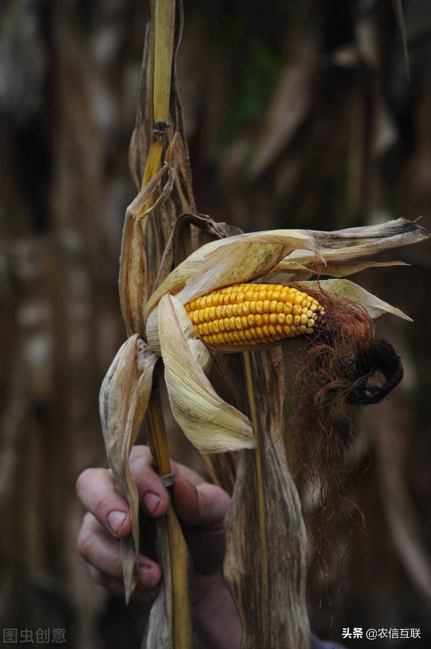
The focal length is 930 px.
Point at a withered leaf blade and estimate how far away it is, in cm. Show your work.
Location: (124, 434)
Endpoints: (126, 601), (132, 336)
Size in pixels = sqrt((132 - 126)**2 + (601 - 336)**2) = 265 px
Real size ~ 18.3 cm
Distance = focal length * real size / size in pixels = 930 * 18.3 / 265 = 64.2 cm
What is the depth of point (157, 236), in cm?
71.8
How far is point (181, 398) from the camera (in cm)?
58.8
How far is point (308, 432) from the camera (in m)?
0.62
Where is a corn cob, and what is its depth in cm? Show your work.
Location: (253, 315)
Endpoints: (190, 317), (323, 311)
Size in pixels = sqrt((323 - 190)**2 + (317 - 311)**2) = 133 px
Real size ~ 8.3 cm
Distance = focal length * real size / size in pixels = 930 * 8.3 / 133 = 58.0 cm
